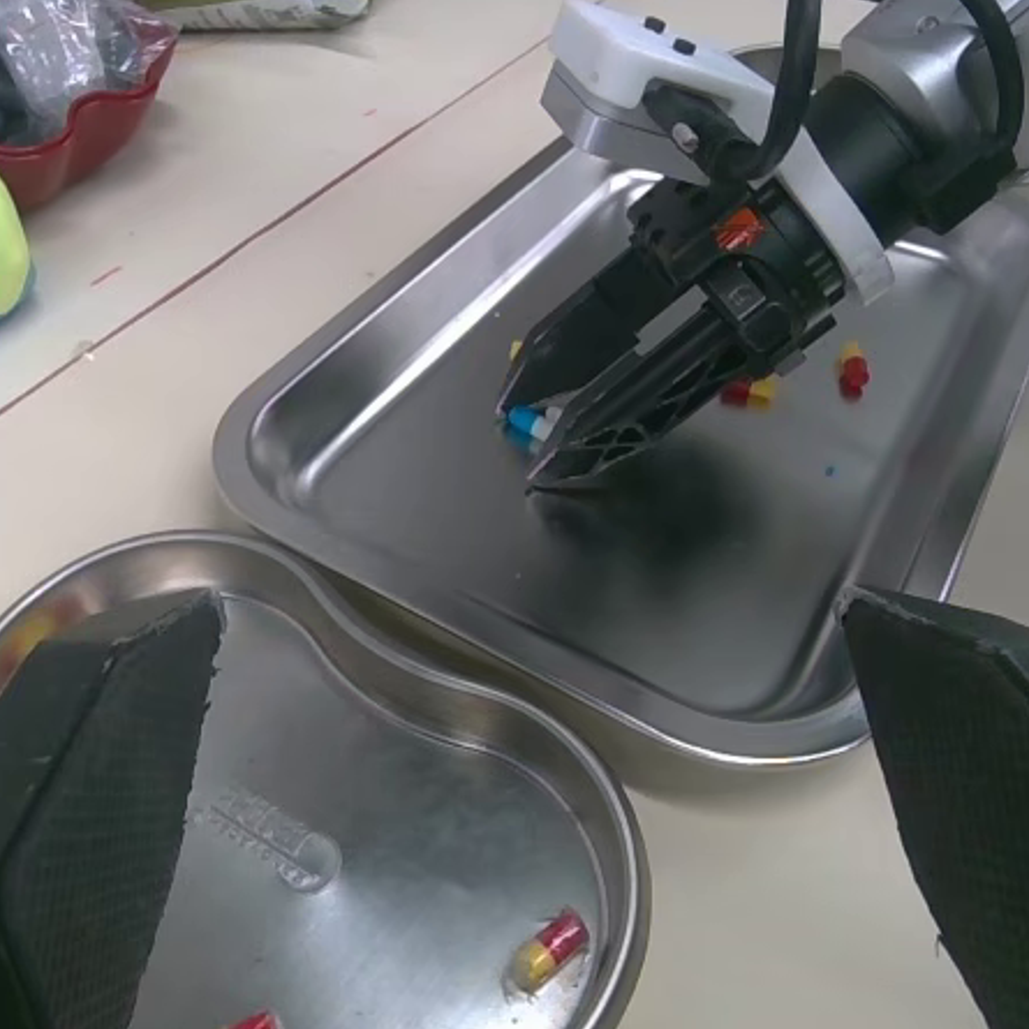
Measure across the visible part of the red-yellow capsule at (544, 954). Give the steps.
Physical size ≈ 1.8 cm
Edge pixels: (514, 981), (582, 921)
Size in the image = √((582 - 514)² + (981 - 921)²) = 91 px
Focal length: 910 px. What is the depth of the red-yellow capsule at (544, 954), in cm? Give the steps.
Depth = focal length × physical size / size in the image = 910 × 1.8 / 91 = 18.0 cm
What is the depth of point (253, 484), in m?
0.265
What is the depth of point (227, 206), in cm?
41.2
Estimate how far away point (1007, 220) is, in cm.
35.7
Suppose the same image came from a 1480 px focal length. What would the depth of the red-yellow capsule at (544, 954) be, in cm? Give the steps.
Depth = focal length × physical size / size in the image = 1480 × 1.8 / 91 = 29.3 cm
